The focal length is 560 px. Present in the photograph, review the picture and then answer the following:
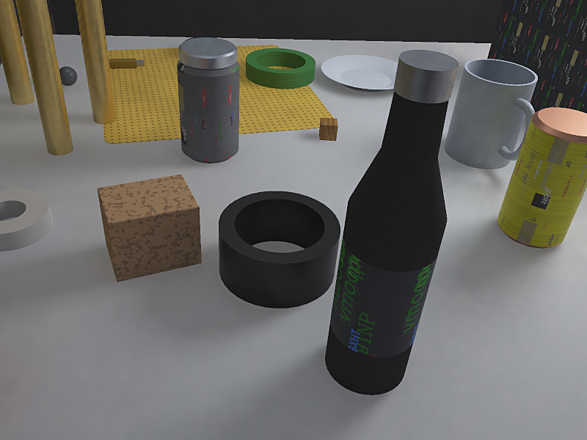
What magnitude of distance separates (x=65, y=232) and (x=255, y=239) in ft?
0.578

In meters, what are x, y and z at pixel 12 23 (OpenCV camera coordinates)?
(-0.335, -0.235, 0.671)

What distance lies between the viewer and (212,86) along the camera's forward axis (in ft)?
1.902

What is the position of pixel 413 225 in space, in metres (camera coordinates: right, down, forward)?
(0.067, 0.003, 0.313)

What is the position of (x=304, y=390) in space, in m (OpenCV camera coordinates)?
(0.008, 0.120, 0.395)

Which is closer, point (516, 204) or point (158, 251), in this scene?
point (158, 251)

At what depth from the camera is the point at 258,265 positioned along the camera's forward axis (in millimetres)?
435

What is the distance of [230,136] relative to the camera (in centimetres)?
62.6

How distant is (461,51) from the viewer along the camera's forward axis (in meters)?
1.018

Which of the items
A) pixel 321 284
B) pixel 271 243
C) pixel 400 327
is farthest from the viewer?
pixel 271 243

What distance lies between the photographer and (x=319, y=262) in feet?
1.462

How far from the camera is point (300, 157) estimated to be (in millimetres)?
664

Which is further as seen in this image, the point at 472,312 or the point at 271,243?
the point at 271,243

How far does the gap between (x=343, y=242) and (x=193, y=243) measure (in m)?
0.176

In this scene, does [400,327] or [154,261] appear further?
[154,261]

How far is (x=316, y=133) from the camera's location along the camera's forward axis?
718 millimetres

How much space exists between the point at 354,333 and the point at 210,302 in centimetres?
14.2

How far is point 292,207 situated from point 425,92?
24.2 centimetres

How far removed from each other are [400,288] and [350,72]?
24.11 inches

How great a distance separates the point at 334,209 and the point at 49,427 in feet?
1.083

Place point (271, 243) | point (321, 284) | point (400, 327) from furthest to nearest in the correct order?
point (271, 243), point (321, 284), point (400, 327)

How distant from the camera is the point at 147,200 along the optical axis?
18.26 inches

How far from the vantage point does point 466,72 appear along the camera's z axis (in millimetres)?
638
